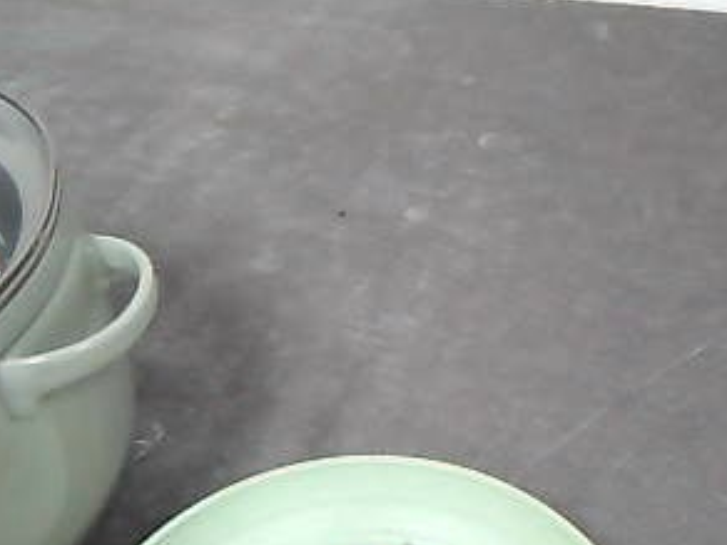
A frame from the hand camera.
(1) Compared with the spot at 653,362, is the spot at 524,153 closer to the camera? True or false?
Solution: False
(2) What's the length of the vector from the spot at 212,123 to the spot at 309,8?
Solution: 15.8cm
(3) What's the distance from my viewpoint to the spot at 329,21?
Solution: 79.2cm
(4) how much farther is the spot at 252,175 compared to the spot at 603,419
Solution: 16.8cm
